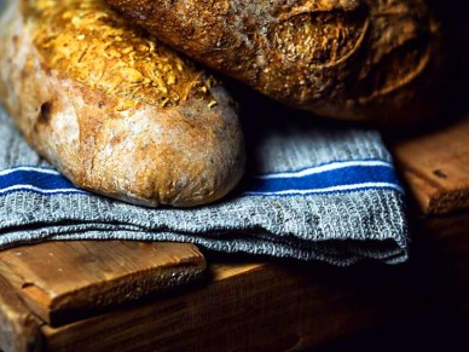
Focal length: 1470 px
[INFO] the gray linen towel seen at (36, 202) depth from viewpoint (centimetres): 90.8
